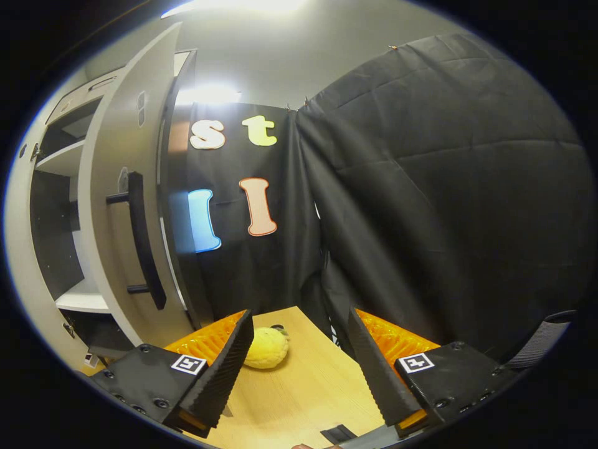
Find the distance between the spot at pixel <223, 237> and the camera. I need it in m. 0.838 m
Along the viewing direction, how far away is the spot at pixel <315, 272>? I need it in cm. 109.0 cm
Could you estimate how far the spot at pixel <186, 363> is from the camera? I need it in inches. 2.3 in
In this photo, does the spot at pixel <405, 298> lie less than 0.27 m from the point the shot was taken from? no
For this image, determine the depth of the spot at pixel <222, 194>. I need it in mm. 863 mm
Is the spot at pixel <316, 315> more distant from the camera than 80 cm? yes
